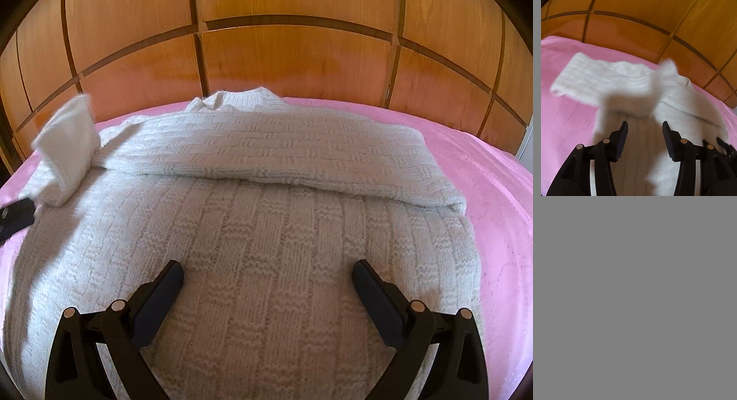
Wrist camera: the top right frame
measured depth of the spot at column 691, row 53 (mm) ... 354
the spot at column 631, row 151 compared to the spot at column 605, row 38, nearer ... spot at column 631, row 151
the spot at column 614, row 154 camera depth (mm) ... 63
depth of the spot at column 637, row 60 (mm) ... 344
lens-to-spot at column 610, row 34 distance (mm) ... 310
